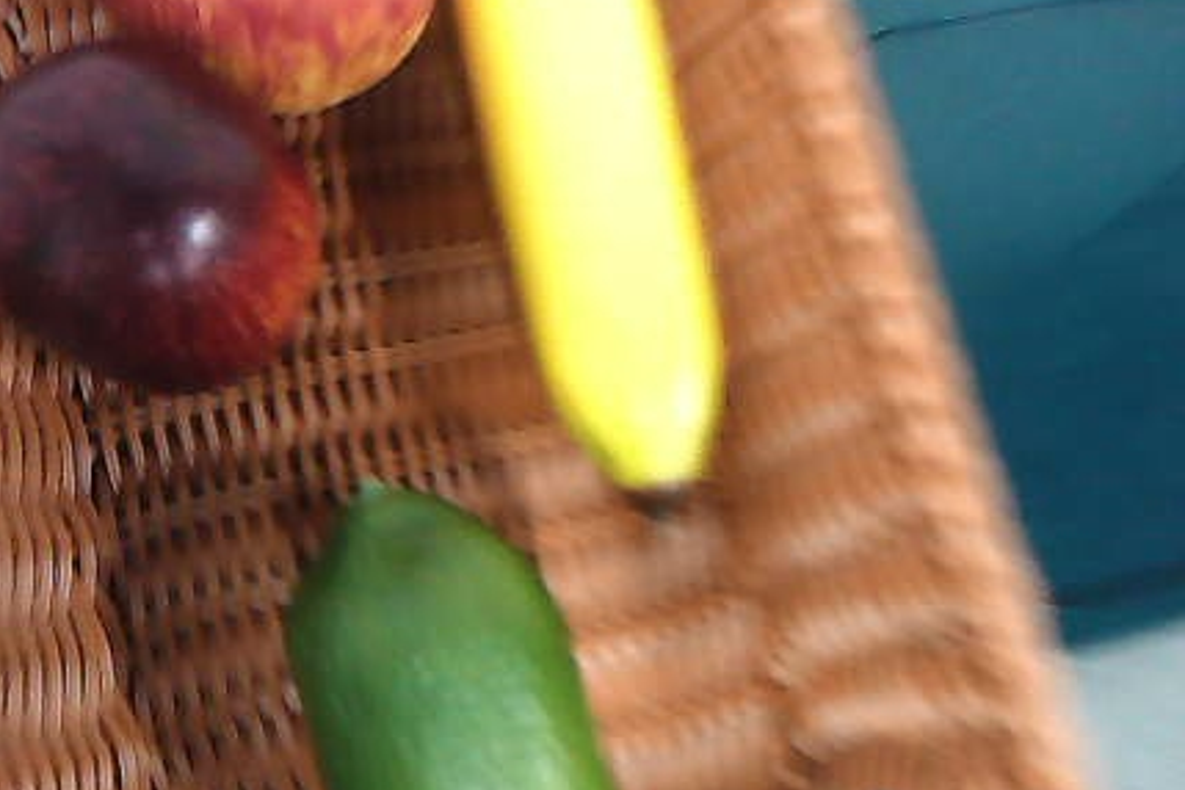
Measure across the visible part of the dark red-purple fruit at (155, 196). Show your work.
Actual span ≈ 5.4 cm
Opposite edges: (52, 344), (228, 93)
Apparent span = √((228 − 52)² + (344 − 93)²) = 307 px
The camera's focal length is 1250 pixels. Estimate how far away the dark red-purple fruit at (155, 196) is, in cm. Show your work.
Depth = focal length × actual span ÷ apparent span = 1250 × 5.4 ÷ 307 = 22.0 cm
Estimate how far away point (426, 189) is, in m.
0.280
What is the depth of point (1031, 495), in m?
0.293
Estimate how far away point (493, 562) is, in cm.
22.1
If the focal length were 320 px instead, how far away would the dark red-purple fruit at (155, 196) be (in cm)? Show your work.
Depth = focal length × actual span ÷ apparent span = 320 × 5.4 ÷ 307 = 5.6 cm
